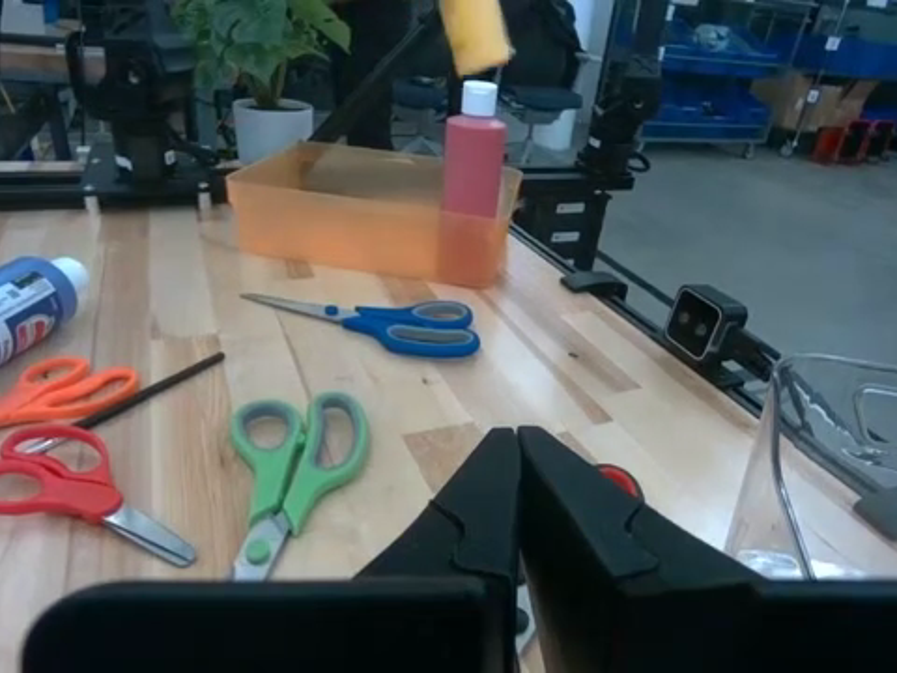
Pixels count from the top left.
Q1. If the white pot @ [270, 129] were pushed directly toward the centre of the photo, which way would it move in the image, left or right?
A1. right

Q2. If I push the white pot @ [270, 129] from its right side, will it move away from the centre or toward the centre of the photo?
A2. away from the centre

